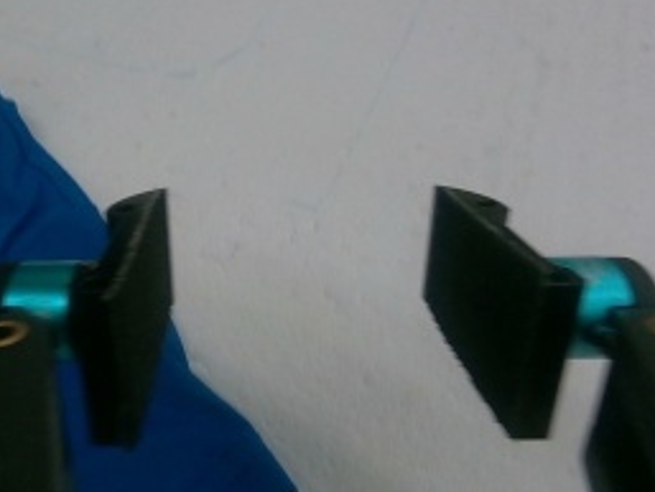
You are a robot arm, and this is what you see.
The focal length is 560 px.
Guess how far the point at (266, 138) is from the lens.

0.228 m

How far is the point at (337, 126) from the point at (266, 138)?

0.030 m

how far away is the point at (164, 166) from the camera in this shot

0.219 m

